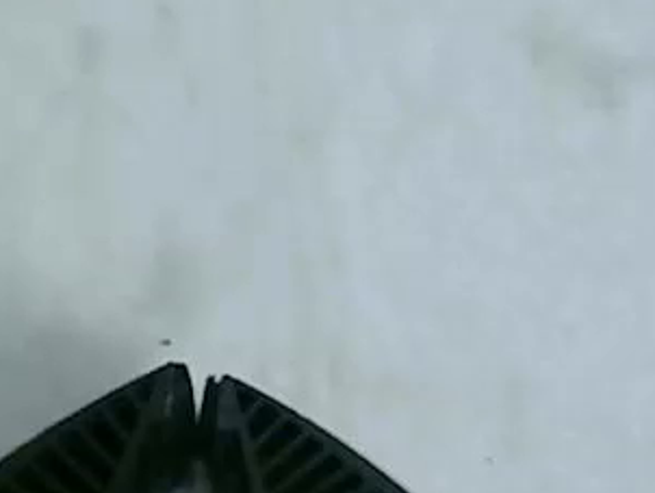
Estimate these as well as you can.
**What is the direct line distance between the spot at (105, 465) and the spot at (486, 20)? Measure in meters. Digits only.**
0.10

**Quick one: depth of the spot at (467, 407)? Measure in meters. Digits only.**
0.17

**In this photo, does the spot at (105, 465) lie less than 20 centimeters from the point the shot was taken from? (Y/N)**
Y

